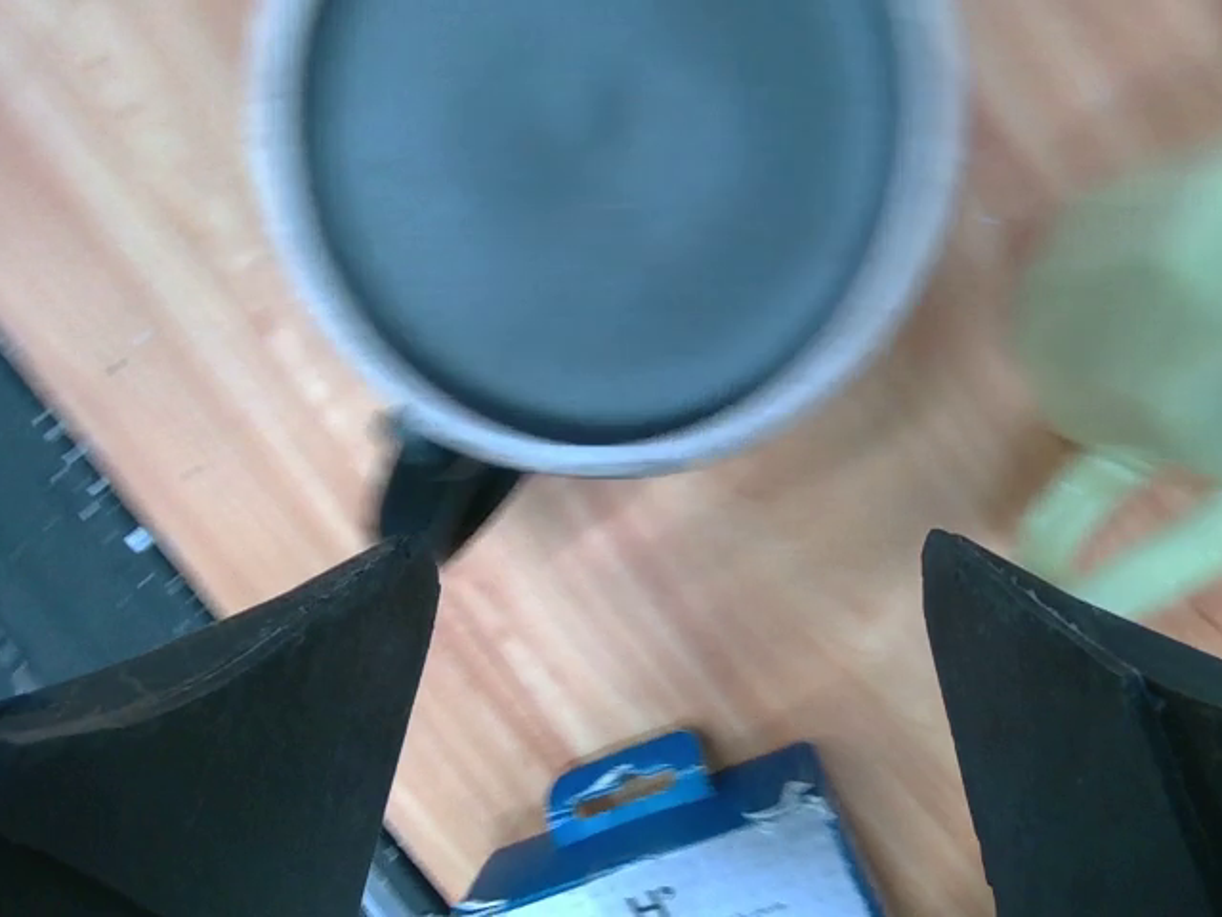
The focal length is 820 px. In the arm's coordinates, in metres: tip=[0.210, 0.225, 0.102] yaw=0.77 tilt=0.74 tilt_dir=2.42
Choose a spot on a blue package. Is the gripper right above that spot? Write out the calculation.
Blue package: at (673, 841)
Going straight down, the gripper lands at: (685, 472)
Error right in the image: about -0.002 m
Error up in the image: about -0.098 m
Image right, in the arm's axes = (cos(yaw), sin(yaw)) = (cos(0.77), sin(0.77)) = (0.718, 0.696)
Image up, in the arm's axes = (-sin(yaw), cos(yaw)) = (-0.696, 0.718)
Move = error right * image right + error up * image up = -0.002 * (0.718, 0.696) + (-0.098) * (-0.696, 0.718) = (0.067, -0.072) m
Goal = tip + move = (0.210, 0.225) + (0.067, -0.072) = (0.277, 0.153) m
Distance to move = sqrt(0.067^2 + (-0.072)^2) = 0.098 m
Lined up (within 0.02 m)? 0.098 >= 0.02, so no
